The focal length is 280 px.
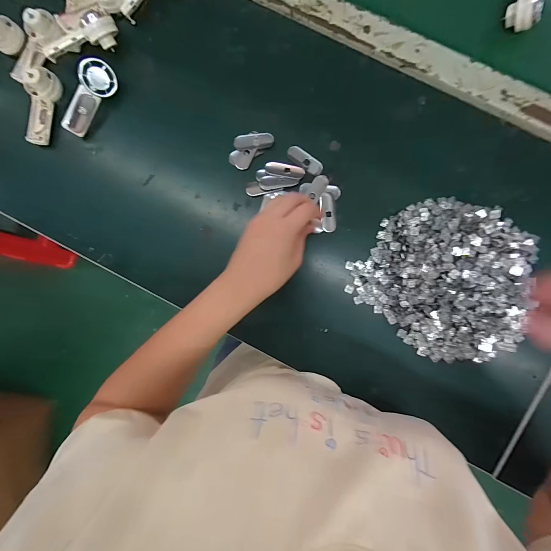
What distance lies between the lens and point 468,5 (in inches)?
14.72

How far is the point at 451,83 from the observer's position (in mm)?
349

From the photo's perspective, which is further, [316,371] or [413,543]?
[316,371]

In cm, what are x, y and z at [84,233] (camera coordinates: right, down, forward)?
(-25.5, -5.6, 37.5)

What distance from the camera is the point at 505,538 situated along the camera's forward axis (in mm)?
217

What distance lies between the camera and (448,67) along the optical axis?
13.73 inches

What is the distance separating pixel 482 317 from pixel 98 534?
0.40 m

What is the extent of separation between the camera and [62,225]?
37.3 centimetres

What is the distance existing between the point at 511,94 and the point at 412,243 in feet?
0.72

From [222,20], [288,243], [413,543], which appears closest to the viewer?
[413,543]

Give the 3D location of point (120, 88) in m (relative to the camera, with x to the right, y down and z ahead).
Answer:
(-0.202, -0.243, 0.366)

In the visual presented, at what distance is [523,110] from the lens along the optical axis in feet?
1.13

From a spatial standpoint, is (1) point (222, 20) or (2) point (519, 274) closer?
(2) point (519, 274)

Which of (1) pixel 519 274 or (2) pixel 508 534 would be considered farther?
(1) pixel 519 274

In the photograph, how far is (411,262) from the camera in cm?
34.8

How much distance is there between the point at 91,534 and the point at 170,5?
0.54 metres

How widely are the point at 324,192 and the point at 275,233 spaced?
0.13 metres

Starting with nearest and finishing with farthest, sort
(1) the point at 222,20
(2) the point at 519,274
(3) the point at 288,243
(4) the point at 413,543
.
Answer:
(4) the point at 413,543, (3) the point at 288,243, (2) the point at 519,274, (1) the point at 222,20

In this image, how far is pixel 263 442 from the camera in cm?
20.5

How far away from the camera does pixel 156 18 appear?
1.215ft

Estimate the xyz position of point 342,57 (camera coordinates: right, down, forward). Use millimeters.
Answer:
(85, -277, 358)

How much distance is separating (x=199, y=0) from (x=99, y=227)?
326 mm

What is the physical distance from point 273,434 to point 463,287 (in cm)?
28.8
